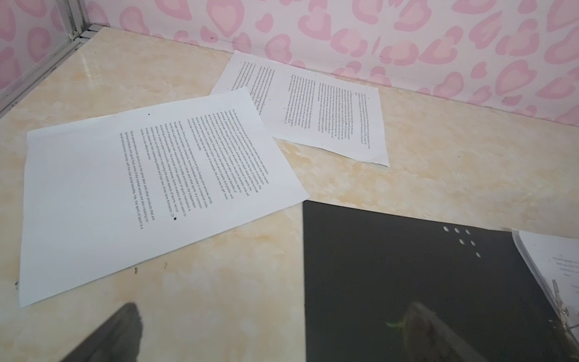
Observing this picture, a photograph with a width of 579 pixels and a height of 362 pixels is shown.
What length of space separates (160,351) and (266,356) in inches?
3.38

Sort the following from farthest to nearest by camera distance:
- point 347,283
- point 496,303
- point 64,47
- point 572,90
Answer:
point 572,90
point 64,47
point 496,303
point 347,283

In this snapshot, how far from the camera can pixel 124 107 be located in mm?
380

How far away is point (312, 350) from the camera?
254 millimetres

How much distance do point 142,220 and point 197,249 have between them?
6.6 cm

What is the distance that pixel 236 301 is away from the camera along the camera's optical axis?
0.263 meters

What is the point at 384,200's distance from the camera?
1.256ft

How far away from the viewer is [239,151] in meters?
0.377

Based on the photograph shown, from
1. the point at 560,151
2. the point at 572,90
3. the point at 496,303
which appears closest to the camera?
the point at 496,303

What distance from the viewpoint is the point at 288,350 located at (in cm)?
24.9

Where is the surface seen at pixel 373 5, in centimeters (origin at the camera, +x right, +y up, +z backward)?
(15.3, 30.3, -50.4)

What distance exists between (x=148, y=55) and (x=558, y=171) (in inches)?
29.36

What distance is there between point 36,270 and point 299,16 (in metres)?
0.522

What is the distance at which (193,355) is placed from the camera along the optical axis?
0.757ft

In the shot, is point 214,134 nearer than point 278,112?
Yes

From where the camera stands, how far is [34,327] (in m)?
0.215

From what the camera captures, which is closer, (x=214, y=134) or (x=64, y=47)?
(x=214, y=134)

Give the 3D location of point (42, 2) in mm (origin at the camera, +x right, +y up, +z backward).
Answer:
(-430, 290, -437)

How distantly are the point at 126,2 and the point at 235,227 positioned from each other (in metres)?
0.487

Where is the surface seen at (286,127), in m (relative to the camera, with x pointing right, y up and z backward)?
(-0.006, 0.079, -0.431)

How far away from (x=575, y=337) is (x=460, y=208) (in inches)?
6.11

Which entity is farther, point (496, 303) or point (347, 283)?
point (496, 303)

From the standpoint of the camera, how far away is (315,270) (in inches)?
11.76
